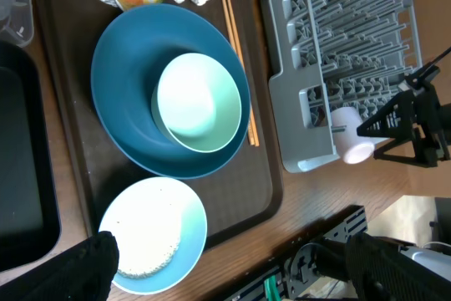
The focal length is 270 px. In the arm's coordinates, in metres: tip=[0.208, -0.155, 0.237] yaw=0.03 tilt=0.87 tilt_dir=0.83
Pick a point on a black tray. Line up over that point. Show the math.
Black tray: at (11, 228)
Spot straight below the gripper: (83, 204)
Error right in the picture ≈ -0.058 m
Error up in the picture ≈ -0.019 m
Picture right, in the arm's axes = (cos(yaw), sin(yaw)) = (cos(0.03), sin(0.03)) = (1.000, 0.030)
Picture up, in the arm's axes = (-sin(yaw), cos(yaw)) = (-0.030, 1.000)
Move = error right × picture right + error up × picture up = -0.058 × (1.000, 0.030) + (-0.019) × (-0.030, 1.000) = (-0.057, -0.021) m
Goal = tip + move = (0.208, -0.155) + (-0.057, -0.021) = (0.151, -0.176) m
Length of the move = √((-0.057)² + (-0.021)²) = 0.061 m
Lined up before the move (within 0.02 m)? 0.061 ≥ 0.02, so no
